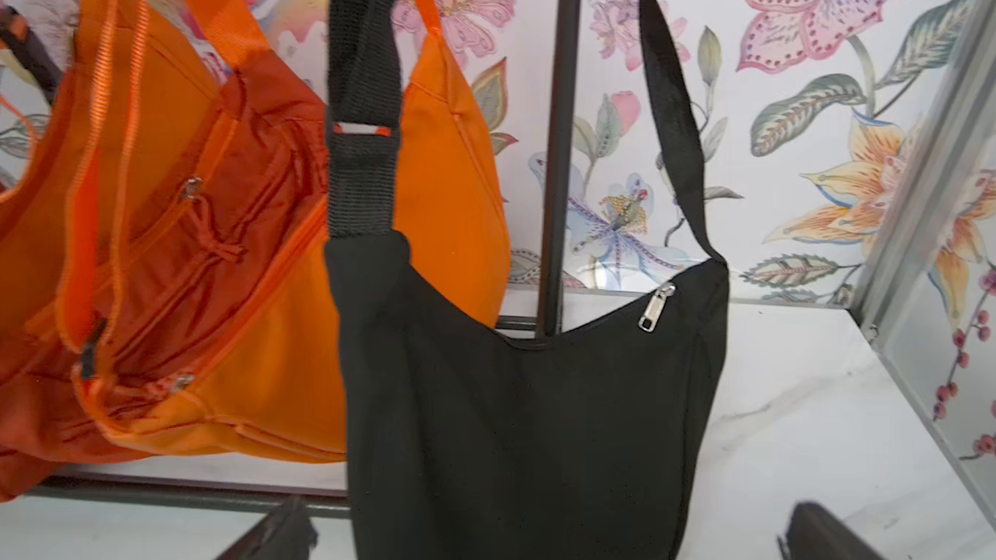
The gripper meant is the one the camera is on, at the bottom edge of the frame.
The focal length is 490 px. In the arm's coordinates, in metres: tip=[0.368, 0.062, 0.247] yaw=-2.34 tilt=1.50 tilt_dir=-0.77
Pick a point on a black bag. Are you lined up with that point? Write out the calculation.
Black bag: pixel (528, 440)
Spot straight below the gripper: below the image
Error right in the image ≈ -0.009 m
Error up in the image ≈ 0.135 m
Image right, in the arm's axes = (cos(yaw), sin(yaw)) = (cos(-2.34), sin(-2.34)) = (-0.696, -0.718)
Image up, in the arm's axes = (-sin(yaw), cos(yaw)) = (0.718, -0.696)
Move = error right × image right + error up × image up = -0.009 × (-0.696, -0.718) + 0.135 × (0.718, -0.696) = (0.103, -0.087) m
Target = tip + move = (0.368, 0.062) + (0.103, -0.087) = (0.471, -0.025) m
Distance to move = √(0.103² + (-0.087)²) = 0.135 m
Lined up (within 0.02 m)? 0.135 ≥ 0.02, so no
